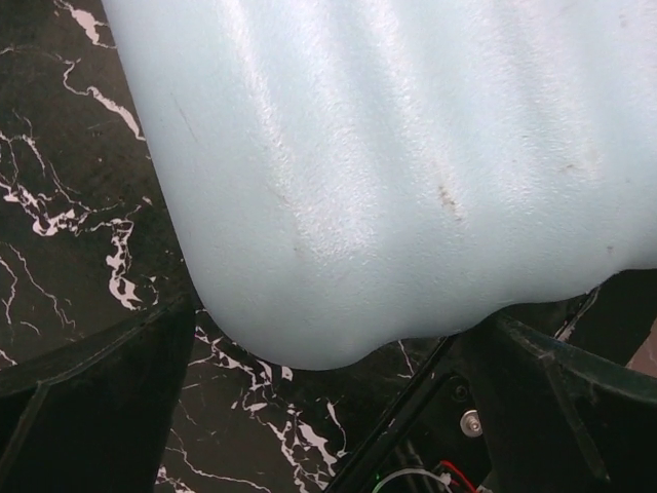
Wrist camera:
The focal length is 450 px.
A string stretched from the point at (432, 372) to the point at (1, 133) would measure 35.7 centimetres.
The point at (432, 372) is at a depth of 32.9 centimetres.
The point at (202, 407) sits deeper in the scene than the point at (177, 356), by 18.7 centimetres.
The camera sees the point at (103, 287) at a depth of 31.8 centimetres.
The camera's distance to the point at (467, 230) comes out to 8.7 centimetres.
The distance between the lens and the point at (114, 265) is 31.9 centimetres.
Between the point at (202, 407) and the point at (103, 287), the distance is 11.3 centimetres.
